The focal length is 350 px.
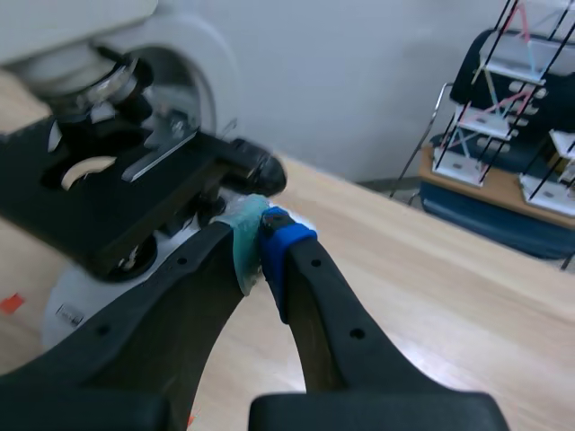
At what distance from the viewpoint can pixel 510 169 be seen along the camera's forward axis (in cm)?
122.5

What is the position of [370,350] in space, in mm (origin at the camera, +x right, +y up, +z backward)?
(14, -25, -63)

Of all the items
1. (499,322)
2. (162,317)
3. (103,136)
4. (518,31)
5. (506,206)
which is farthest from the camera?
(506,206)

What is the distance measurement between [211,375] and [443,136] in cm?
116.2

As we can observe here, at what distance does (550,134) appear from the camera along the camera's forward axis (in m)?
1.100

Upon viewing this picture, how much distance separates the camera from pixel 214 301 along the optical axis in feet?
0.328

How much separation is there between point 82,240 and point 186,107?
0.149 metres

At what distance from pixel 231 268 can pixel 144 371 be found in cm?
4.3

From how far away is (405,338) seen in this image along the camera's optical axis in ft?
1.277

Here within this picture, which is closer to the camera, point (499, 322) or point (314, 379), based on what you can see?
point (314, 379)

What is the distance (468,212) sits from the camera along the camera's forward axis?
42.98 inches

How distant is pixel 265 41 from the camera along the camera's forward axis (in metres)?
1.146

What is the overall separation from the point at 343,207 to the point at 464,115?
778 millimetres

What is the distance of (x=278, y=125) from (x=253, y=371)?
1.169m

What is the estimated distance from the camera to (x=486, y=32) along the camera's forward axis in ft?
3.329

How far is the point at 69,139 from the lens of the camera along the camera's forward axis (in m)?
0.239

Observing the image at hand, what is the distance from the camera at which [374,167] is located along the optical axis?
1602 mm

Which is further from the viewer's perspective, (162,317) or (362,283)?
(362,283)

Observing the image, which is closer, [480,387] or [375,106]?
[480,387]

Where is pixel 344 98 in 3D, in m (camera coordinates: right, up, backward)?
(0.193, 0.435, -1.323)

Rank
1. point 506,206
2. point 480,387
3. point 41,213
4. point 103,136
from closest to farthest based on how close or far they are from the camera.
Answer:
1. point 41,213
2. point 103,136
3. point 480,387
4. point 506,206

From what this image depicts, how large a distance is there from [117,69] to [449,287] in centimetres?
42.7

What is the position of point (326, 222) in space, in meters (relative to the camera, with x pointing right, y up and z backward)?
(0.047, -0.012, -0.502)
